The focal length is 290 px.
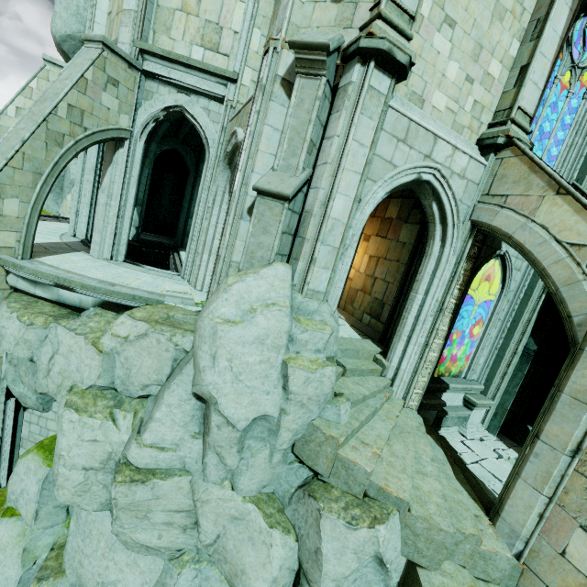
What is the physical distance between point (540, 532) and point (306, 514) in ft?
13.7

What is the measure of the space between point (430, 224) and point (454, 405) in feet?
20.7

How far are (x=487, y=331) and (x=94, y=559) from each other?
12747 millimetres

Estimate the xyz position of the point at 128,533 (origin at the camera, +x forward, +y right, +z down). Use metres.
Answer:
(6.29, -3.53, 5.14)

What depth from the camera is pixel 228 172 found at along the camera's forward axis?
9305 mm

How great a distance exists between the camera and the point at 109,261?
10.6 m

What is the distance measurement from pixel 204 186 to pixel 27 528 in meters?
11.1

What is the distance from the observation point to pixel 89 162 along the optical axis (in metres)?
12.2

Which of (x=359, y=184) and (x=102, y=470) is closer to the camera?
(x=359, y=184)

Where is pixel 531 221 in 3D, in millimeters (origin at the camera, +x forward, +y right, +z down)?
(6230, 5053, -1528)

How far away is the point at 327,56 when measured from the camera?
5250 mm

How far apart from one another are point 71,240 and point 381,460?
13.7 meters

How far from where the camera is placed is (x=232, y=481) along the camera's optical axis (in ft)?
18.7

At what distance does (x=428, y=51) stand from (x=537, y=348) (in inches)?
370

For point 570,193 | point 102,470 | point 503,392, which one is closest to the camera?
point 570,193

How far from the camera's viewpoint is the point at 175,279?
1083 cm

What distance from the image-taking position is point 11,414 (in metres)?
9.13

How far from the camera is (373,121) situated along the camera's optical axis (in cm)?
548

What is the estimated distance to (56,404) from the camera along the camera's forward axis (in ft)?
30.4

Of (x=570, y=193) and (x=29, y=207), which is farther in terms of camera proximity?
(x=29, y=207)

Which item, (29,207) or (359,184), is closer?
(359,184)

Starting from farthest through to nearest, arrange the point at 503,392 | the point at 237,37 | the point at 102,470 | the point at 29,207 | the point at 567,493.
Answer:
the point at 503,392 > the point at 237,37 > the point at 29,207 > the point at 102,470 > the point at 567,493

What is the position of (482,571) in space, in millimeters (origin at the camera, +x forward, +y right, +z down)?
(5344, 3448, 5068)
